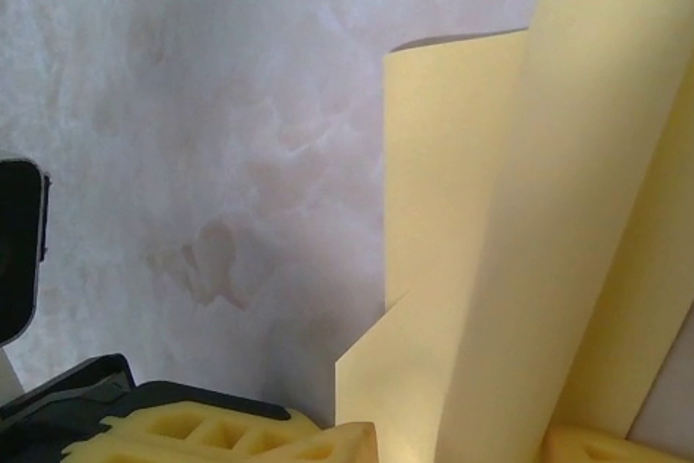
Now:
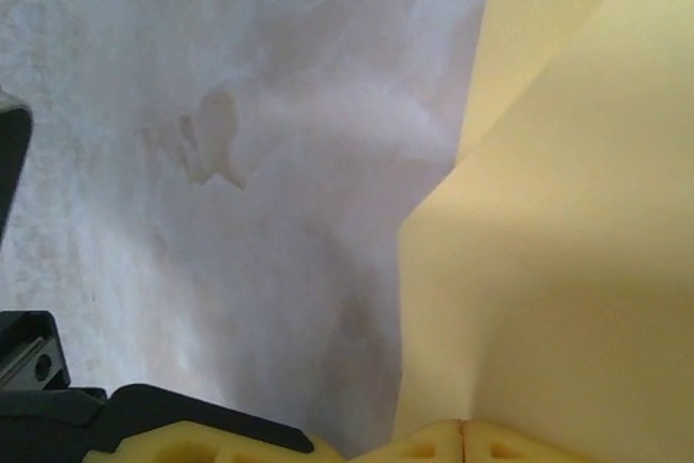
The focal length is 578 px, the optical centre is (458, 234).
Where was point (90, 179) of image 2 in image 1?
[97, 299]
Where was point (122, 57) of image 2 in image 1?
[125, 190]
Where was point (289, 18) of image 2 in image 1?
[274, 164]
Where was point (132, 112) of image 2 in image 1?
[136, 239]
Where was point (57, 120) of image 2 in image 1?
[63, 245]
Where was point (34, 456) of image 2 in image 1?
moved
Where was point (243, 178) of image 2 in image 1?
[244, 299]
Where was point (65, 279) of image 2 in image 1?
hidden
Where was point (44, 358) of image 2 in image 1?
moved
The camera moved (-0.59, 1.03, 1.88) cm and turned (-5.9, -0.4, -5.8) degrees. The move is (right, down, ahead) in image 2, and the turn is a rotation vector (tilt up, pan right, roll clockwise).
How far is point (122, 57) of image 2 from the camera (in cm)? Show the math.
Match in image 1: (125, 190)
Lens distortion: small
With the camera's turn undone = (125, 190) rotated by (5.9, 0.4, 5.8) degrees = (134, 96)
Disparity in y = 96 - 57 = 39 px
Pixels from centre = 96 - 234 = -138 px
Depth = (focal length * move down - pixels from centre * move ahead) / disparity = (578 * 1.03 - (-138) * 1.88) / 39 = (595.34 - (-259.44)) / 39 = 854.78 / 39 = 21.9 cm
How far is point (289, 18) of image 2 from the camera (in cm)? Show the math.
Match in image 1: (274, 164)
Lens distortion: small
With the camera's turn undone = (274, 164) rotated by (5.9, 0.4, 5.8) degrees = (286, 84)
Disparity in y = 84 - 18 = 66 px
Pixels from centre = 84 - 234 = -150 px
Depth = (focal length * move down - pixels from centre * move ahead) / disparity = (578 * 1.03 - (-150) * 1.88) / 66 = (595.34 - (-282)) / 66 = 877.34 / 66 = 13.3 cm
